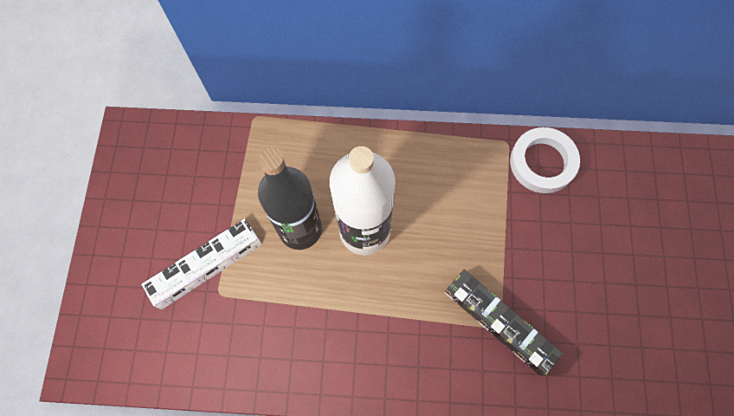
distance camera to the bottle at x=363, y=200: 75.2 cm
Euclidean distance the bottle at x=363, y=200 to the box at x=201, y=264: 34.2 cm
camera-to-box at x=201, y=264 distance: 94.4 cm
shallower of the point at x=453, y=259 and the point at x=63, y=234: The point at x=453, y=259
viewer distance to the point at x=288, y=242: 95.2 cm
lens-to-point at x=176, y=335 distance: 94.8 cm
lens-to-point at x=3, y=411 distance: 148.8 cm
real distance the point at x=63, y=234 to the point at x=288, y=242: 99.9 cm
